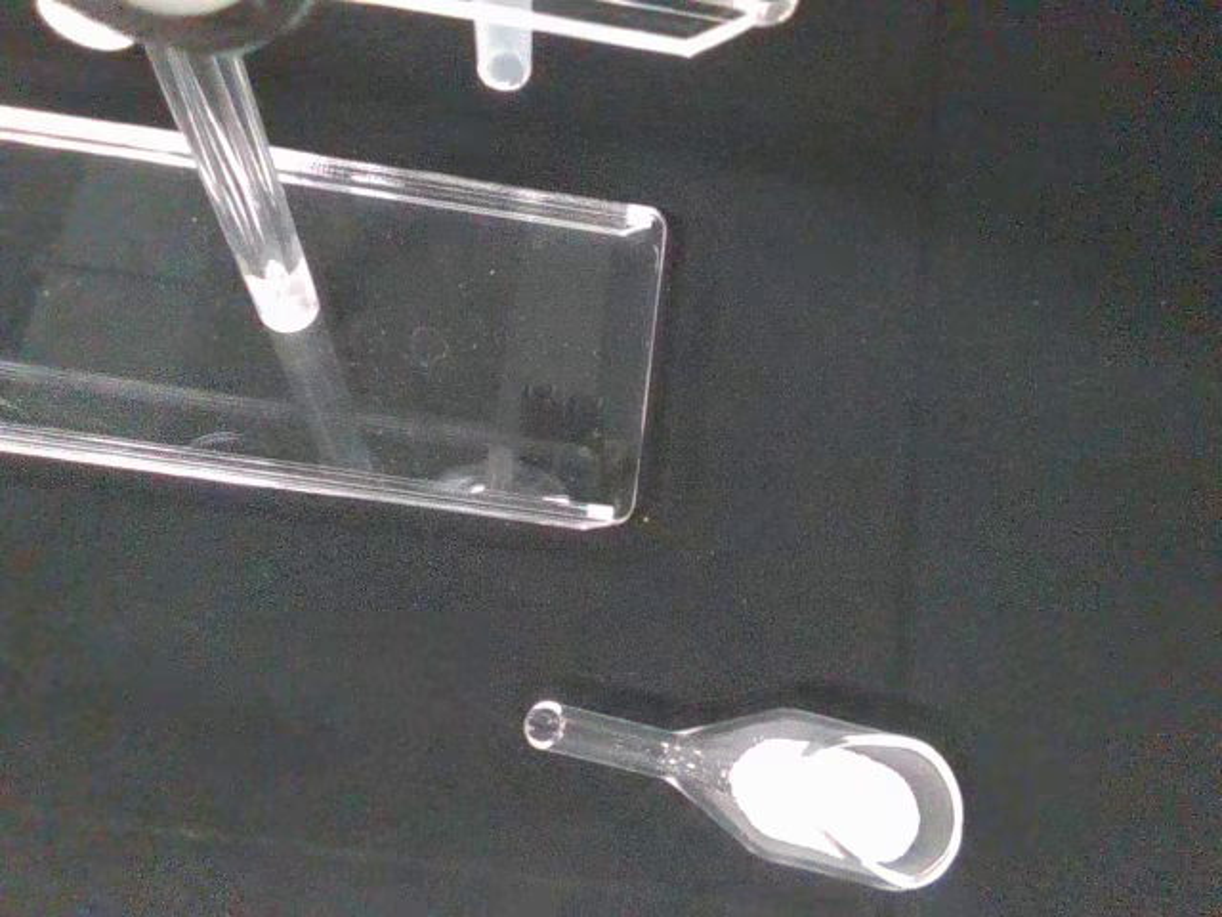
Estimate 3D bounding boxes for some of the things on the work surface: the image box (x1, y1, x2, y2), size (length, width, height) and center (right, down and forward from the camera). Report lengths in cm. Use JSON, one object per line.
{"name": "clear glass weighing funnel", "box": [523, 701, 962, 890], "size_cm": [10.4, 3.4, 1.7], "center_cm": [3.2, 7.5, 28.1]}

